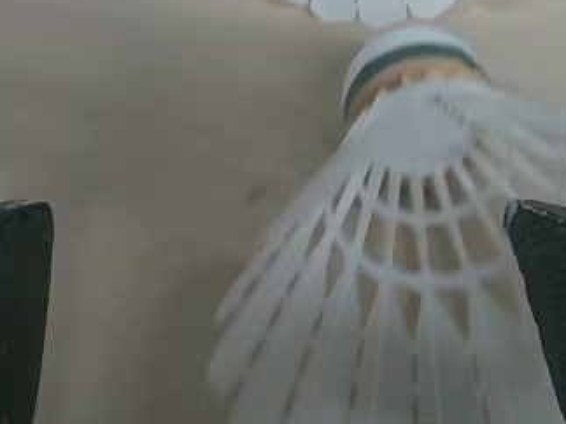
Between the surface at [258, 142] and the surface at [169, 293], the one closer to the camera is the surface at [169, 293].
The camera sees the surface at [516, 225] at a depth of 0.101 metres.
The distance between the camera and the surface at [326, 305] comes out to 0.116 metres.
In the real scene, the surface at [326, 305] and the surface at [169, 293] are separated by 0.027 metres, point to point.
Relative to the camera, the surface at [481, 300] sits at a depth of 0.115 metres.
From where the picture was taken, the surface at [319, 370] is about 0.109 metres away.
